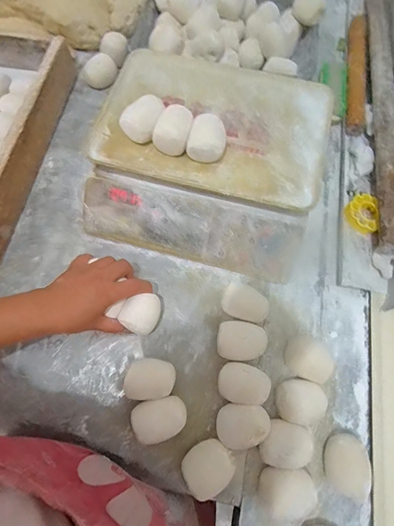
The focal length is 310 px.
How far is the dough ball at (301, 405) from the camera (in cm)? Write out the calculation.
Opposite edges: (275, 403), (328, 403)
Physical size ≈ 6.9 cm
Size in the image = 328 - 275 = 53 px
Distance = focal length × physical size / size in the image = 310 × 6.9 / 53 = 40.4 cm
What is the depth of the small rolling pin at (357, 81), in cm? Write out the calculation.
Opposite edges: (358, 15), (355, 134)
Physical size ≈ 23.4 cm
Size in the image = √((358 - 355)² + (134 - 15)²) = 119 px
Distance = focal length × physical size / size in the image = 310 × 23.4 / 119 = 61.0 cm
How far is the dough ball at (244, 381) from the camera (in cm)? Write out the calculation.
Opposite edges: (217, 383), (271, 383)
Physical size ≈ 7.1 cm
Size in the image = 271 - 217 = 54 px
Distance = focal length × physical size / size in the image = 310 × 7.1 / 54 = 40.8 cm
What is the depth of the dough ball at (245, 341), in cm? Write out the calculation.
Opposite edges: (216, 341), (267, 341)
Physical size ≈ 7.1 cm
Size in the image = 267 - 216 = 51 px
Distance = focal length × physical size / size in the image = 310 × 7.1 / 51 = 43.2 cm
